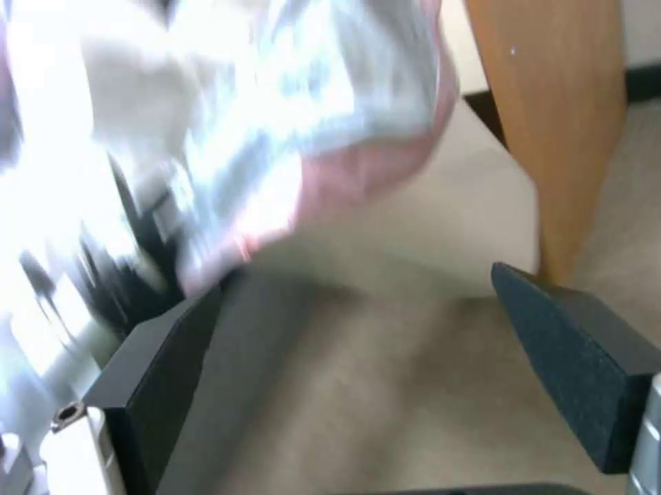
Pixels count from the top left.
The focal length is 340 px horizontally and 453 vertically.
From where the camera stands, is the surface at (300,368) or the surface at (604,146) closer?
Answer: The surface at (604,146).
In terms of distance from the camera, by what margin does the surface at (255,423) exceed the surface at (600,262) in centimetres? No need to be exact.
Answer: 24 centimetres.
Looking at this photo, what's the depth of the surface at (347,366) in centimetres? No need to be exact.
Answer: 66 centimetres.
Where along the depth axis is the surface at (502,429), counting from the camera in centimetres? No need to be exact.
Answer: 44 centimetres.
